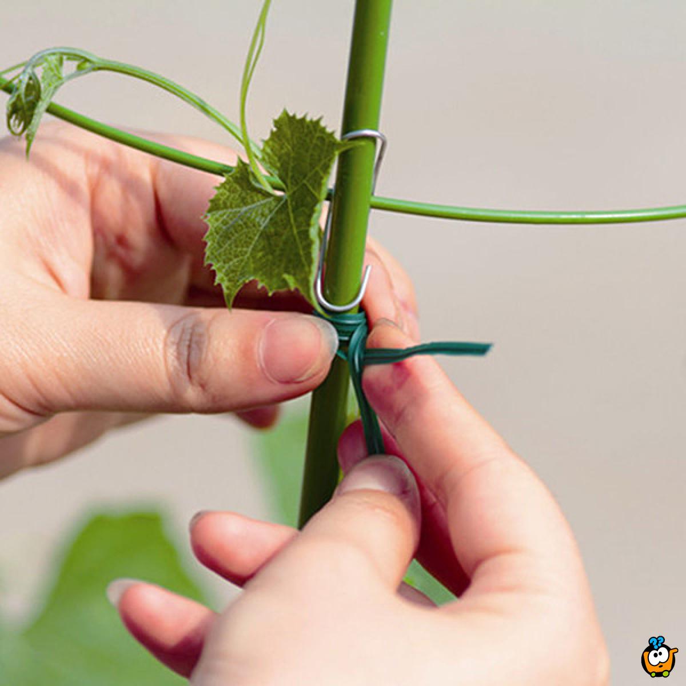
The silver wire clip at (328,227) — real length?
4.1 cm

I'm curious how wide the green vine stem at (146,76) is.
0.2 cm

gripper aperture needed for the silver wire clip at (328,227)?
1.4 cm

